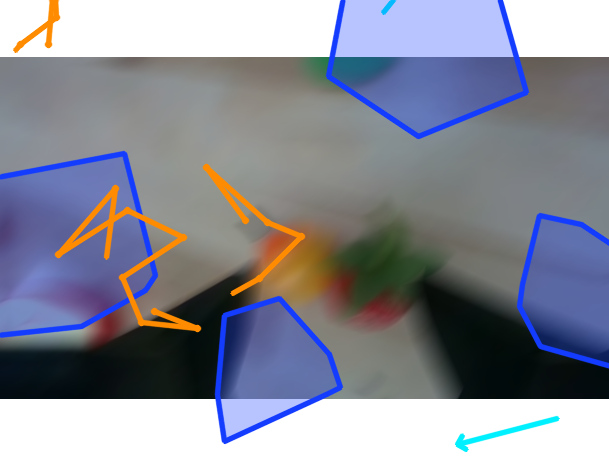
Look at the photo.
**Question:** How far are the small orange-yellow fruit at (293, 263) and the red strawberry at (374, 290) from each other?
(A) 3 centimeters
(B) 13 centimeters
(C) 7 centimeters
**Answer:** (A)

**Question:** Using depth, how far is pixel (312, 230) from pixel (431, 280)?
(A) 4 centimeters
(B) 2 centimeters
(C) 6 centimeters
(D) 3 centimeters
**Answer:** (C)

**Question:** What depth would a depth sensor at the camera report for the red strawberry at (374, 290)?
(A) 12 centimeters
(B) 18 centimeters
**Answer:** (A)

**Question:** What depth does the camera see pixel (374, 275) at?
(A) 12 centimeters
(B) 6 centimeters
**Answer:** (A)

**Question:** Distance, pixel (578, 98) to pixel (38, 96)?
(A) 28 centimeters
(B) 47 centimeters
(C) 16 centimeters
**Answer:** (A)

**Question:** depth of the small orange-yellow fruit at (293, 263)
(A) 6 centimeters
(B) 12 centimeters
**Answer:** (B)

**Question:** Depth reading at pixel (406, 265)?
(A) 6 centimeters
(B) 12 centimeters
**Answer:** (B)

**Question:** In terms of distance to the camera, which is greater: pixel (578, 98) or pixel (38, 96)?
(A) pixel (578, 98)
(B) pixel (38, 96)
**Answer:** (B)

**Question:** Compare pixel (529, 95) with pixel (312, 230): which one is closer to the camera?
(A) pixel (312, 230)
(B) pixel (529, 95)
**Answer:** (B)

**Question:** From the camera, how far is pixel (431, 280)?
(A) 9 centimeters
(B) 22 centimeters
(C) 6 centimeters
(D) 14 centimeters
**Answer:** (A)

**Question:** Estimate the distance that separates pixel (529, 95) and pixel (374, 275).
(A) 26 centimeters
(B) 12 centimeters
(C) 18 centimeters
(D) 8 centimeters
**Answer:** (D)

